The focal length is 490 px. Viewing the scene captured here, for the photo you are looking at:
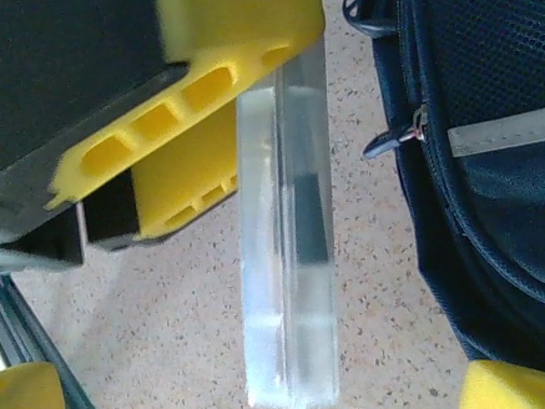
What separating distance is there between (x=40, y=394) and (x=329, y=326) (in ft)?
0.197

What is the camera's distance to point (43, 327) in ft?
1.766

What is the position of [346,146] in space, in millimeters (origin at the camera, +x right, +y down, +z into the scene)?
(42, -33, 279)

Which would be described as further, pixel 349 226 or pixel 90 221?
pixel 349 226

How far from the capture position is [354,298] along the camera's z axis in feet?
0.855

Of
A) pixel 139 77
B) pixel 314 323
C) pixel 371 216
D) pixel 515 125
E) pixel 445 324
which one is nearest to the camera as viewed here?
pixel 139 77

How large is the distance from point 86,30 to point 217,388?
29.2 centimetres

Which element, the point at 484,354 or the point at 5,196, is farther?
the point at 484,354

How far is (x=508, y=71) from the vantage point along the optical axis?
14.3 centimetres

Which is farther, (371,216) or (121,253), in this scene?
(121,253)

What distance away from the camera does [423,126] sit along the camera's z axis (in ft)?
0.549

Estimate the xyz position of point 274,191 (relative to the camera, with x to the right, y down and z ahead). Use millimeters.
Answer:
(1, -3, 112)

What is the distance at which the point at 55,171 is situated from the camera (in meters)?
0.079

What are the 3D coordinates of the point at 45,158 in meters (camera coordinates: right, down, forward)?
(-0.035, -0.007, 0.074)

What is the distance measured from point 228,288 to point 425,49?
21.5 cm

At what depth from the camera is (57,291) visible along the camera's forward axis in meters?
0.524

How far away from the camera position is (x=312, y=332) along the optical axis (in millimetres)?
109

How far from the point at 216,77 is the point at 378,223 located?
0.182m

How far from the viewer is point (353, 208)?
0.885 feet

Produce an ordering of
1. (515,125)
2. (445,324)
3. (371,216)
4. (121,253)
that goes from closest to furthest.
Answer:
(515,125) → (445,324) → (371,216) → (121,253)

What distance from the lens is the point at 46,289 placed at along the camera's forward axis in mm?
544

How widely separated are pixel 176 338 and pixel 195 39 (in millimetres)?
321

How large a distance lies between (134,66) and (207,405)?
0.302m
